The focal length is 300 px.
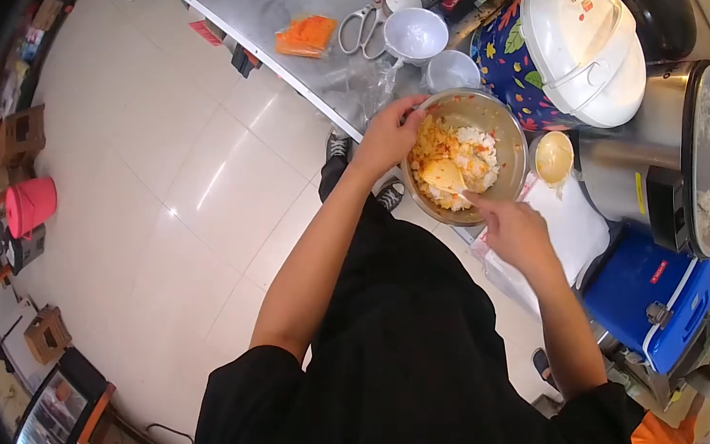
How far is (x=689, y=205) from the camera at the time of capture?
0.708 feet

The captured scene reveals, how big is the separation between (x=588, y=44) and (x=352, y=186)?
36.3cm

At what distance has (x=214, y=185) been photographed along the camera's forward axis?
3.672 m

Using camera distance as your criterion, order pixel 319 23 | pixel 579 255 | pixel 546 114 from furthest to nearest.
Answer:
1. pixel 579 255
2. pixel 319 23
3. pixel 546 114

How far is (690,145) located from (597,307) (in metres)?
0.524

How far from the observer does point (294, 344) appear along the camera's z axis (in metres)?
0.323

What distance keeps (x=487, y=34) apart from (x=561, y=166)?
0.298 metres

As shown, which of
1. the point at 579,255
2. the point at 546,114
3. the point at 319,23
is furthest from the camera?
the point at 579,255

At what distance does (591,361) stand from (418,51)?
1.757 feet

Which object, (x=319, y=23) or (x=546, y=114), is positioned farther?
(x=319, y=23)

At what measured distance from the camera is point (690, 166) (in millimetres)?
200

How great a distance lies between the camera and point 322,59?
0.433m

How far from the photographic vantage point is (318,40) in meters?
0.421

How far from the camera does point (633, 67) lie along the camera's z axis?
0.787 ft

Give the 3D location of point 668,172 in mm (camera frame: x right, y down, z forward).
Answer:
(431, -80, 234)

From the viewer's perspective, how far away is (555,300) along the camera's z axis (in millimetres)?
286

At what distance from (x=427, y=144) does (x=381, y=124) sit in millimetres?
120

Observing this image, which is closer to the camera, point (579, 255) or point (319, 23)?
point (319, 23)

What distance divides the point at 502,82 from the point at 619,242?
1.785ft

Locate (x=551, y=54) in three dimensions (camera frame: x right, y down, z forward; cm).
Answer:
(22.2, -21.0, 25.6)

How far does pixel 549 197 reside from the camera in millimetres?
500

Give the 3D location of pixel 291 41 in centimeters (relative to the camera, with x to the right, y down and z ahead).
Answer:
(-11.8, -29.1, 41.3)
